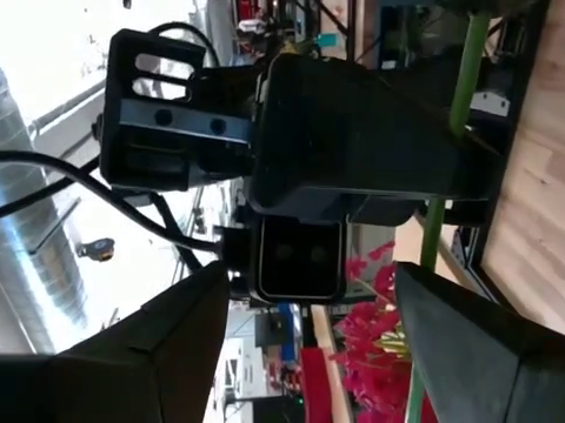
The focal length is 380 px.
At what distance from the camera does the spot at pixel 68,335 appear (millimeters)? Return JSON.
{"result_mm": 2951}
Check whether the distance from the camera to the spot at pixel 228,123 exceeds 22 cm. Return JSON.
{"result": false}
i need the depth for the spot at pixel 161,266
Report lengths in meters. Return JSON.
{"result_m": 4.427}
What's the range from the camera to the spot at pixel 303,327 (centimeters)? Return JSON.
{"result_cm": 440.3}
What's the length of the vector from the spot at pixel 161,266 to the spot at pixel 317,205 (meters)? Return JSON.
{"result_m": 4.550}
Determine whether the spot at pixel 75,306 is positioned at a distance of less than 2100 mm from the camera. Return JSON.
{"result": false}
